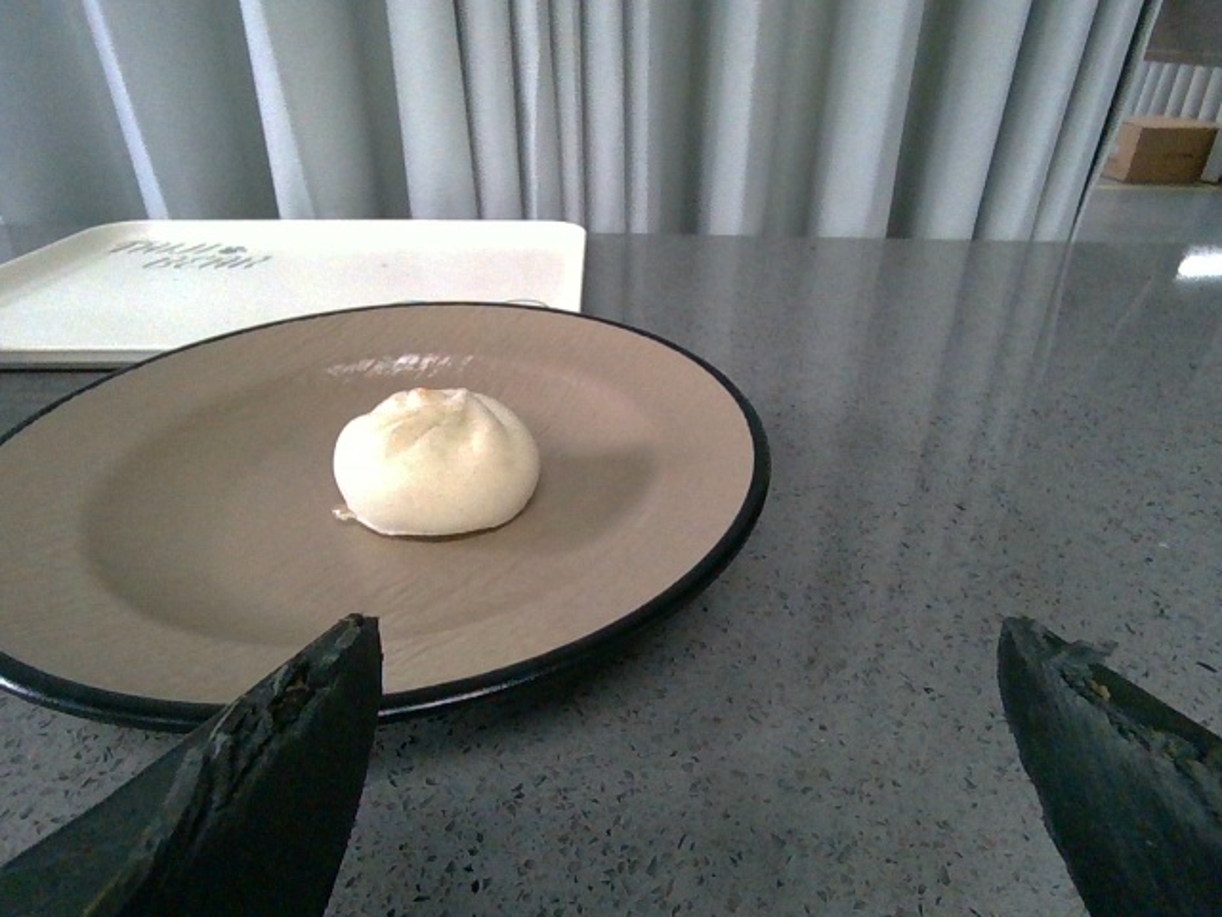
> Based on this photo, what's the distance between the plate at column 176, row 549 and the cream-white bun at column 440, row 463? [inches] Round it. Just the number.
3
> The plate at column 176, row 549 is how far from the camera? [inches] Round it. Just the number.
9
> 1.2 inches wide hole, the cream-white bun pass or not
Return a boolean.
False
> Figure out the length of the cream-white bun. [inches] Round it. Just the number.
2
